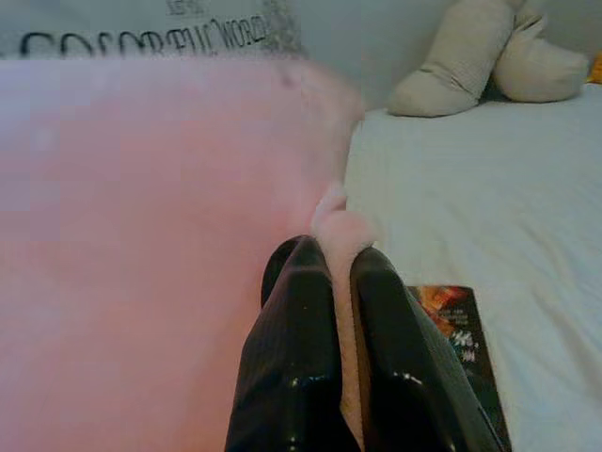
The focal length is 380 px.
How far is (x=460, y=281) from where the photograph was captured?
45.2cm

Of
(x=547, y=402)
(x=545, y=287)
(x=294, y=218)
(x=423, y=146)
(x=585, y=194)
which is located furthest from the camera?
(x=423, y=146)

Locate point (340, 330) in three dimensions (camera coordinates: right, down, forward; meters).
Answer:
(0.007, 0.020, 0.071)

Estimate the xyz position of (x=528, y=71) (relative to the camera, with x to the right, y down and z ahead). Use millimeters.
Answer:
(591, -398, 990)

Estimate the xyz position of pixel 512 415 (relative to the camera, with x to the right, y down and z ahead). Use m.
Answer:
(0.167, 0.151, 0.301)

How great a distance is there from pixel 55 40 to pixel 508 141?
2.787 ft

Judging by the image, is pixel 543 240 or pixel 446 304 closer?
pixel 446 304

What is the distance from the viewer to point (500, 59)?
1031 mm

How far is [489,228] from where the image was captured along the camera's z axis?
1.799ft

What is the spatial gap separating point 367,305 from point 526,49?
119.3 cm

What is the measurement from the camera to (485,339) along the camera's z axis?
37.1cm

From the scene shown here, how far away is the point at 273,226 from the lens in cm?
11.6

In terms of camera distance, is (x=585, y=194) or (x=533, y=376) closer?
(x=533, y=376)

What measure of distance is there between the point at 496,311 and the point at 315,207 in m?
0.363

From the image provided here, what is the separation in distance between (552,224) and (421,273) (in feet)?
0.731

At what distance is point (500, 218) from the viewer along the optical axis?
0.568 metres

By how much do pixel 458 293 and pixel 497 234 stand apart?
6.17 inches

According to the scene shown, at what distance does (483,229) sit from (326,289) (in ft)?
1.776

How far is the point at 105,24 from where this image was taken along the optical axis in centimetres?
49.9

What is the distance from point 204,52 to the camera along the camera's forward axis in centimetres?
69.9

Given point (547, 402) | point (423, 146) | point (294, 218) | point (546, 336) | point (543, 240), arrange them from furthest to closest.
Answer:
point (423, 146)
point (543, 240)
point (546, 336)
point (547, 402)
point (294, 218)

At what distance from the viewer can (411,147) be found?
0.890 m

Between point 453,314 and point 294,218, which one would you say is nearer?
point 294,218
